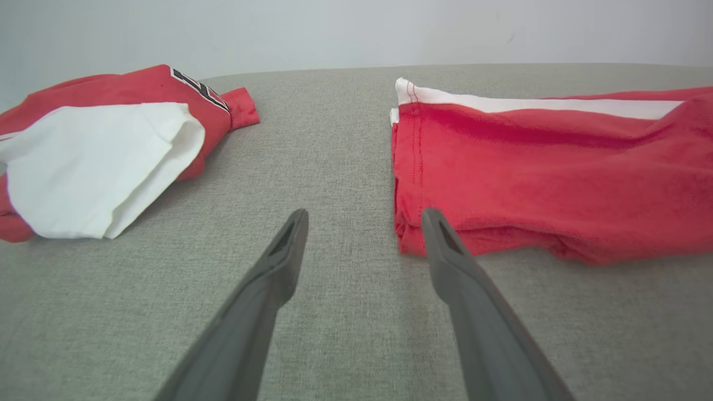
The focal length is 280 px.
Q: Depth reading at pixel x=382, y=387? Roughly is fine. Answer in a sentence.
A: By my estimate, pixel x=382, y=387 is 5 inches from the camera.
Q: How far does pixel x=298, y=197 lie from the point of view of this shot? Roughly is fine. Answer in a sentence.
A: From the lens, pixel x=298, y=197 is about 8 inches away.
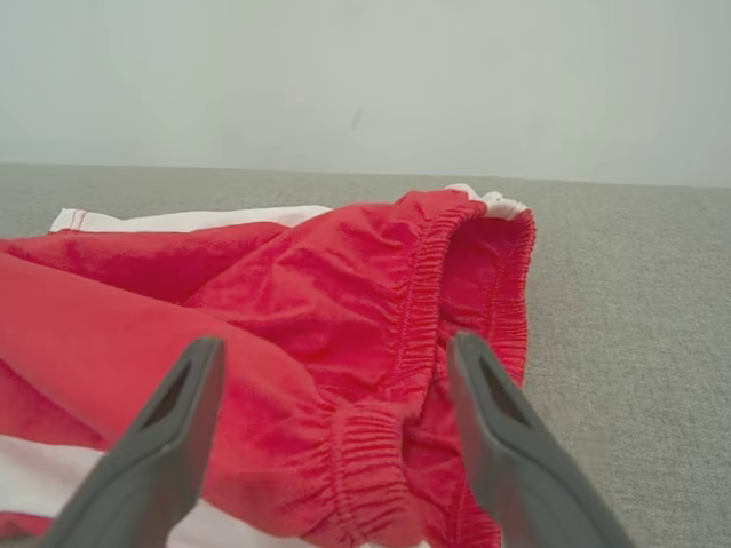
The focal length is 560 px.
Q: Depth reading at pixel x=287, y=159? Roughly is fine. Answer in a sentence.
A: By my estimate, pixel x=287, y=159 is 26 inches from the camera.
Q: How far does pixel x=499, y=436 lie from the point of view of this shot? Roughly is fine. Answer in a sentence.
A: From the lens, pixel x=499, y=436 is about 3 inches away.
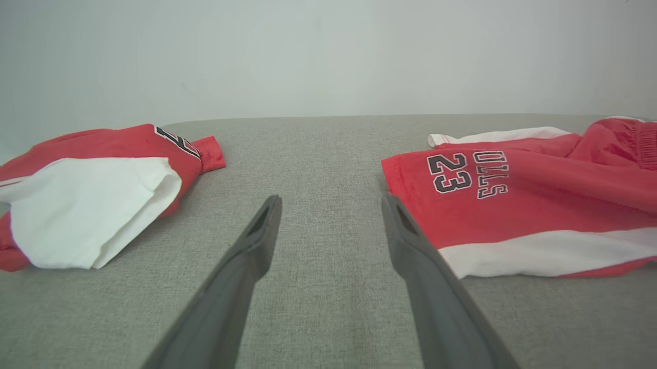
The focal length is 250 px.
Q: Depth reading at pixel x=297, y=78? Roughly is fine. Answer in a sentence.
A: By my estimate, pixel x=297, y=78 is 23 inches from the camera.
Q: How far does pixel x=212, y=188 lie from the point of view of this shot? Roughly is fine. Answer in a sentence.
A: From the lens, pixel x=212, y=188 is about 10 inches away.
